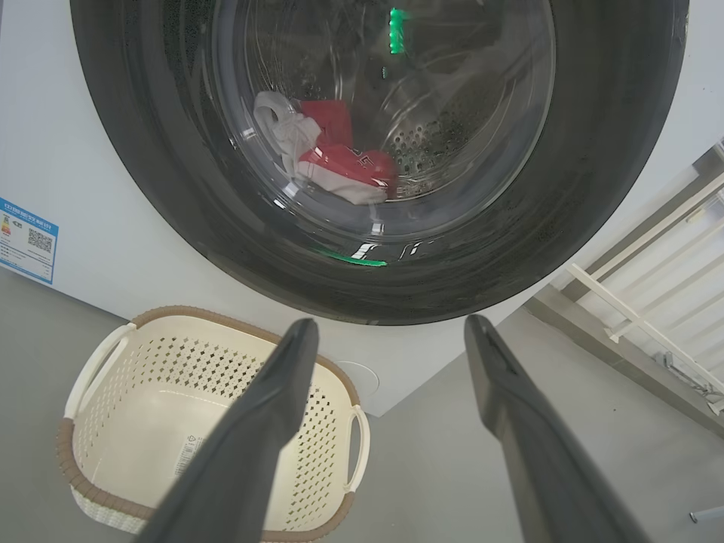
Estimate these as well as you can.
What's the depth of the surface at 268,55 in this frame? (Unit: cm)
42.8cm.
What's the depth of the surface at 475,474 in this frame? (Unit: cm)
73.3cm.
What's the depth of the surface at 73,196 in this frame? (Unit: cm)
43.7cm.
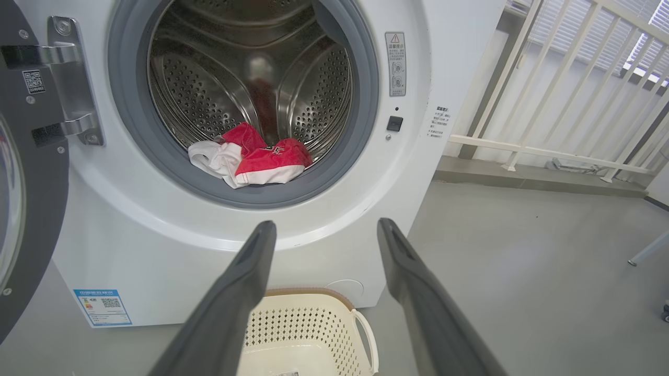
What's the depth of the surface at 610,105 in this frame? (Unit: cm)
153.2cm.
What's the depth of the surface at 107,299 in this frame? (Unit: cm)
43.8cm.
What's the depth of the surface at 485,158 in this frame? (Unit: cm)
170.8cm.
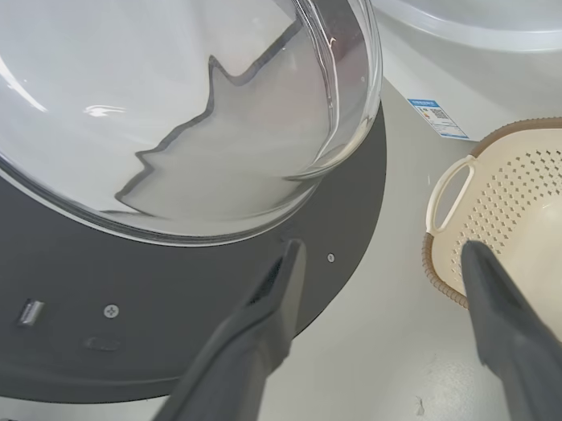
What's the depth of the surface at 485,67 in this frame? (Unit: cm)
44.2cm.
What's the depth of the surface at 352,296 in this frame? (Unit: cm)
72.7cm.
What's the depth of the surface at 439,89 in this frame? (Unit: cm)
55.6cm.
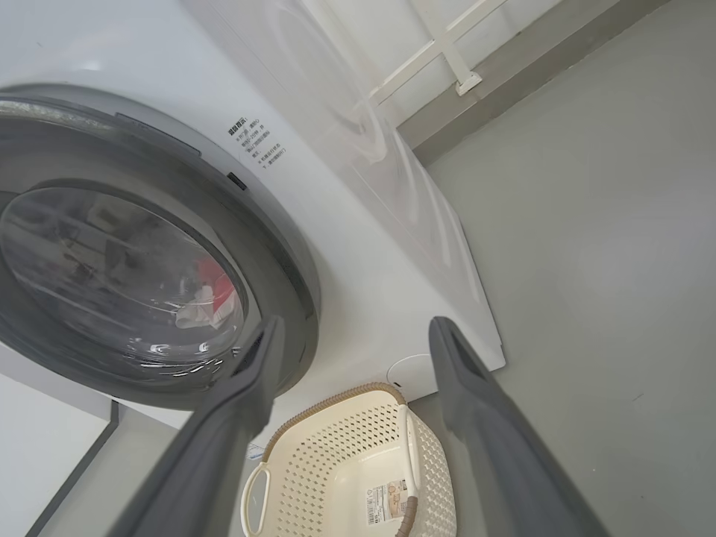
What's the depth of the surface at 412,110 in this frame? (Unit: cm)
135.6cm.
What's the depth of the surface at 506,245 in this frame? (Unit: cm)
77.3cm.
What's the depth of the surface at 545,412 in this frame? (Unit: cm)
50.7cm.
